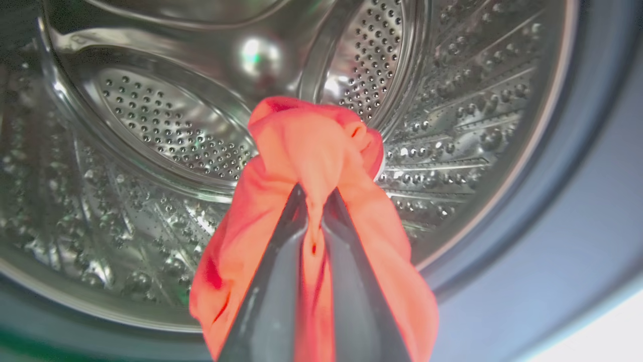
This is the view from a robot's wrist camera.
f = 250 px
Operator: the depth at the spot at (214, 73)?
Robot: Around 0.368m.
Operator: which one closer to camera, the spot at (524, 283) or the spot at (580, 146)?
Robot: The spot at (580, 146).
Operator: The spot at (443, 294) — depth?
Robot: Around 0.203m.
